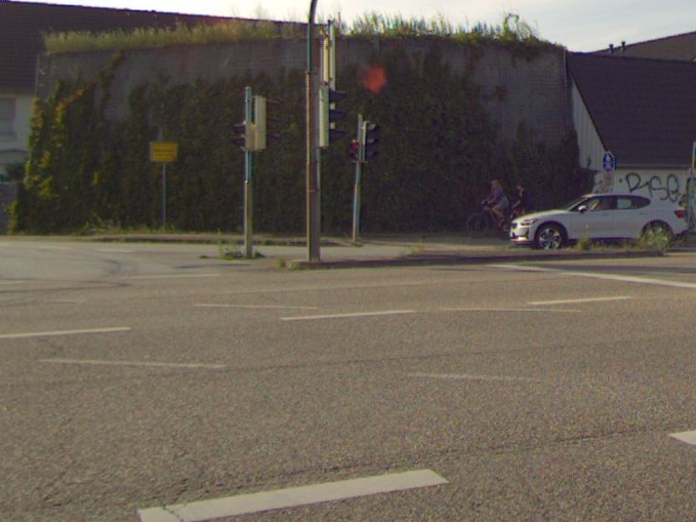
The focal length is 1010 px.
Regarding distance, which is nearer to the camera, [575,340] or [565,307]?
[575,340]

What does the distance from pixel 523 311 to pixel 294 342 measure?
8.94 feet

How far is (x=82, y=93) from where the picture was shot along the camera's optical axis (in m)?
37.8

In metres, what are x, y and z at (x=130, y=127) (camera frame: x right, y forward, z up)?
(-7.36, 36.55, 4.49)

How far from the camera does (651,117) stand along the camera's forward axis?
3477 centimetres

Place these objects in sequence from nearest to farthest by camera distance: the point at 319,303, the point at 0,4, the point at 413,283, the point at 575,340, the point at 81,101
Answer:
1. the point at 575,340
2. the point at 319,303
3. the point at 413,283
4. the point at 81,101
5. the point at 0,4

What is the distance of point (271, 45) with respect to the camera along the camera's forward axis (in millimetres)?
34134

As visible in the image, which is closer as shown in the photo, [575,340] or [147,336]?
[575,340]

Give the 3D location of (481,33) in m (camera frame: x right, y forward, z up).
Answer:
(4.61, 34.49, 7.61)

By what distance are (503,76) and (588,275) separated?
833 inches

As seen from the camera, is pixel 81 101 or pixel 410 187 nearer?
pixel 410 187

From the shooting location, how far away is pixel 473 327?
30.1 ft

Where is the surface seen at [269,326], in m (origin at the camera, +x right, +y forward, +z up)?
(-0.68, 9.52, -0.56)

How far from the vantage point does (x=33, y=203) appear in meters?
38.4

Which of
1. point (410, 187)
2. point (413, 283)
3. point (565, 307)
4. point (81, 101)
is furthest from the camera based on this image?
point (81, 101)

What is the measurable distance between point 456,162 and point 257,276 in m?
19.1

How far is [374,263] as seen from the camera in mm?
18369

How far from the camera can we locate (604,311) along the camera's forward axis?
10.1 meters

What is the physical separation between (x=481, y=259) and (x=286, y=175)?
15907mm

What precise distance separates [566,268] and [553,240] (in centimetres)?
624

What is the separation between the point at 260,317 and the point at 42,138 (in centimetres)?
3047

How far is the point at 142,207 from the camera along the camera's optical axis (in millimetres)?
36214

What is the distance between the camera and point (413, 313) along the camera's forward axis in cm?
1027
